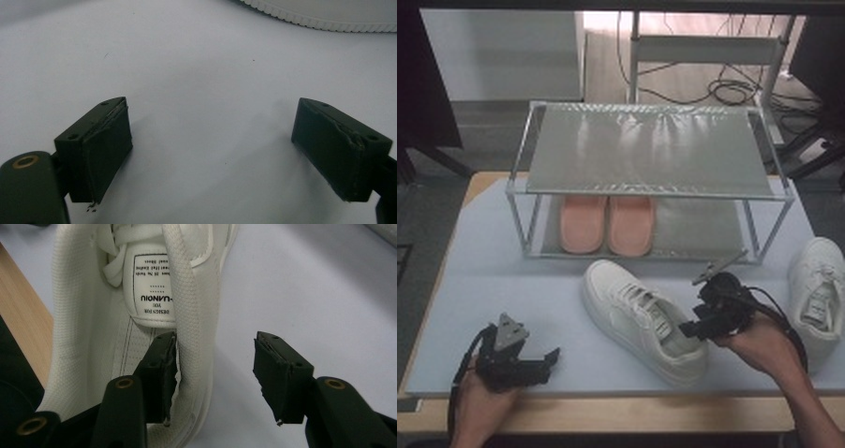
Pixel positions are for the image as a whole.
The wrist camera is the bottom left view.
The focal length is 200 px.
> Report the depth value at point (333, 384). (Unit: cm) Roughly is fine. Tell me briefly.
The depth of point (333, 384) is 7 cm.
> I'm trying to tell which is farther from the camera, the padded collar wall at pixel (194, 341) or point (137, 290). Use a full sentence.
Given the padded collar wall at pixel (194, 341) and point (137, 290), the farther one from the lens is point (137, 290).
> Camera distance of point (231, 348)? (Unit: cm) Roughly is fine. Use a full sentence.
Relative to the camera, point (231, 348) sits at a depth of 17 cm.
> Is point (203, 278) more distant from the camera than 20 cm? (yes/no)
No
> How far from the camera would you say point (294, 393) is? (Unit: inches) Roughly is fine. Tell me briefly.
From the lens, point (294, 393) is about 3 in away.
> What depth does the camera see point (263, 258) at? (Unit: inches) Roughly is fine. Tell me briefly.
Point (263, 258) has a depth from the camera of 7 in.
